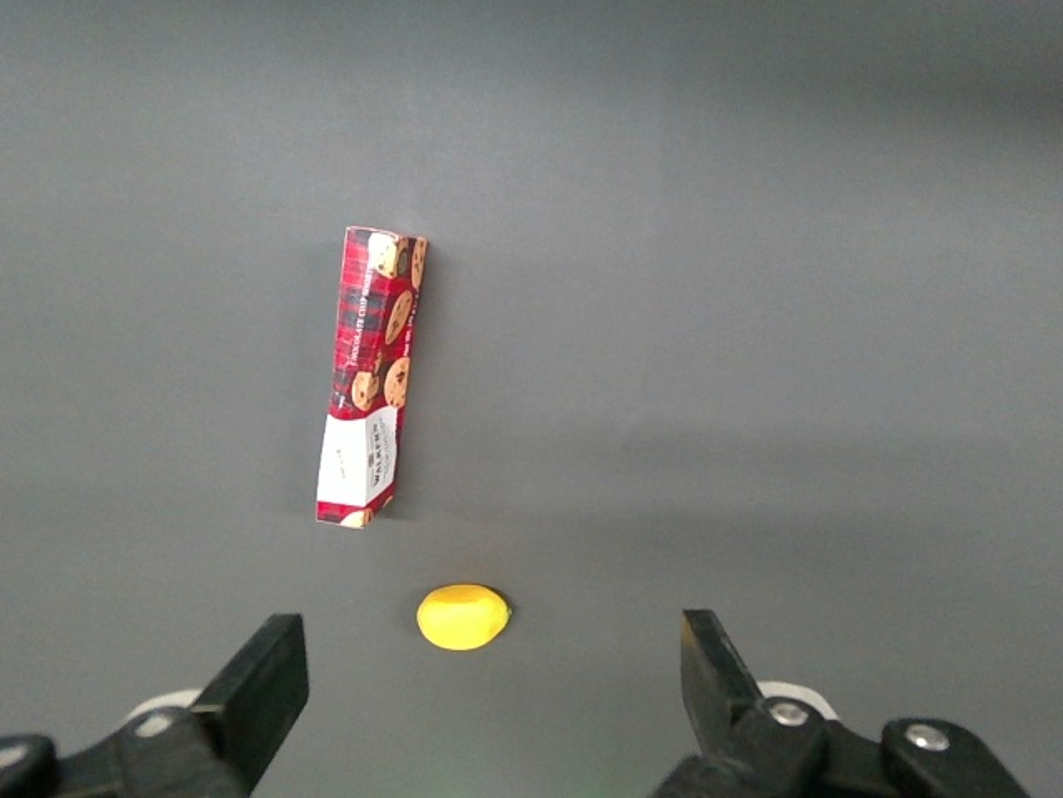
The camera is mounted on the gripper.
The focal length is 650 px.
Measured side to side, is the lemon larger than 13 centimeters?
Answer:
no
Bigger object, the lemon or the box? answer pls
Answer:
the box
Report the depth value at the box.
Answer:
46.6 centimeters
